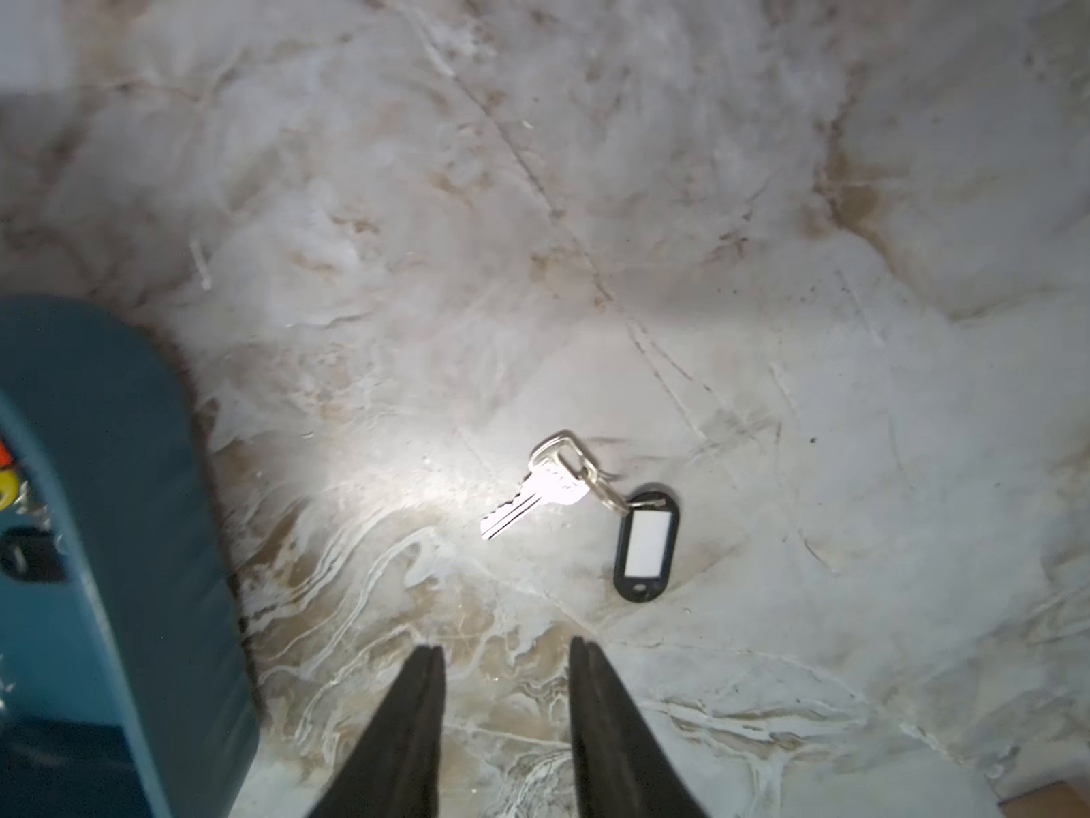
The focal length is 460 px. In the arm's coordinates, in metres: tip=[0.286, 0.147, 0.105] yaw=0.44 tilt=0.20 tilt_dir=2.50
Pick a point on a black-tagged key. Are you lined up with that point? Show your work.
Black-tagged key: at (647, 535)
Where the gripper would land: (532, 479)
Offset right in the image ~ 0.045 m
Offset up in the image ~ -0.020 m
Image right, in the arm's axes = (cos(yaw), sin(yaw)) = (cos(0.44), sin(0.44)) = (0.905, 0.426)
Image up, in the arm's axes = (-sin(yaw), cos(yaw)) = (-0.426, 0.905)
Move = offset right * image right + offset up * image up = 0.045 * (0.905, 0.426) + (-0.020) * (-0.426, 0.905) = (0.049, 0.001) m
Target = tip + move = (0.286, 0.147) + (0.049, 0.001) = (0.335, 0.148) m
Distance to move = sqrt(0.049**2 + 0.001**2) = 0.049 m
Lined up (within 0.02 m)? 0.049 >= 0.02, so no
